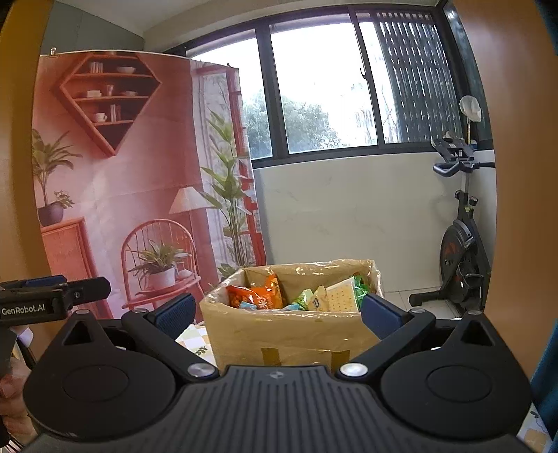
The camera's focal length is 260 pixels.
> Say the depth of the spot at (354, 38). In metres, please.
1.51
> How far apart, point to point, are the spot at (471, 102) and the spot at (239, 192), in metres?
1.67
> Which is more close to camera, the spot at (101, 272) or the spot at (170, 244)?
spot at (101, 272)
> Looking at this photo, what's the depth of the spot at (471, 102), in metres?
1.21
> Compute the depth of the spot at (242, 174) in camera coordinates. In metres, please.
1.53
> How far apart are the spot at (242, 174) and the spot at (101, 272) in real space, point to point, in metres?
0.97
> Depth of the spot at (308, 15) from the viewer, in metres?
1.51
